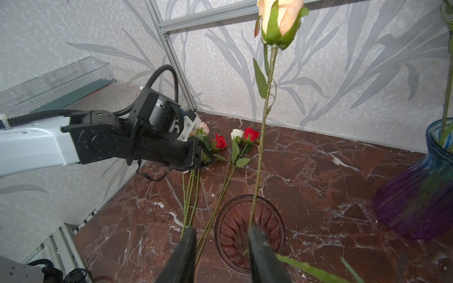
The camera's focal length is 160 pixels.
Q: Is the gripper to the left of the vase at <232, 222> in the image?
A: Yes
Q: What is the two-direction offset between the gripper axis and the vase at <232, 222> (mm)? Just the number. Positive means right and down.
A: 21, 135
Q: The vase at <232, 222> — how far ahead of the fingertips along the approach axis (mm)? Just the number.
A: 113
